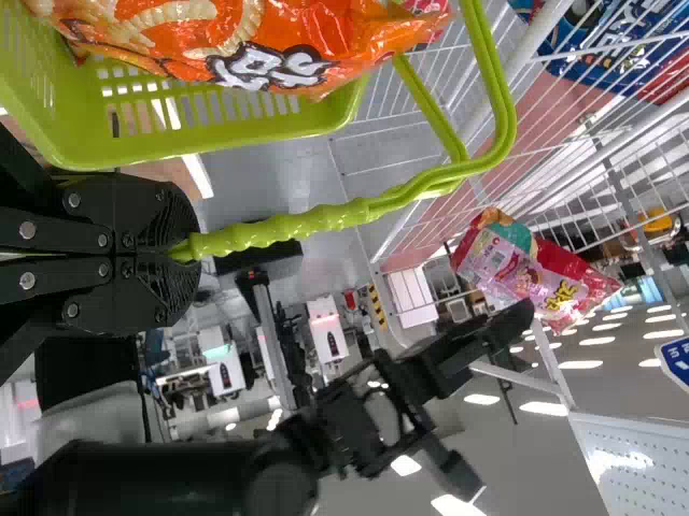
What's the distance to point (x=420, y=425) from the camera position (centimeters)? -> 43.7 centimeters.
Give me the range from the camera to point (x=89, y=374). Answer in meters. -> 1.418 meters.
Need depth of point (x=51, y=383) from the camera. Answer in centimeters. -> 136.5 centimeters.
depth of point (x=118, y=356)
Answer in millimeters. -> 1482 millimeters.
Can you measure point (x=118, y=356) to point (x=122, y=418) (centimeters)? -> 21.1 centimeters.
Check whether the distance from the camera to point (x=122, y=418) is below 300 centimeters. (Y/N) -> Y.
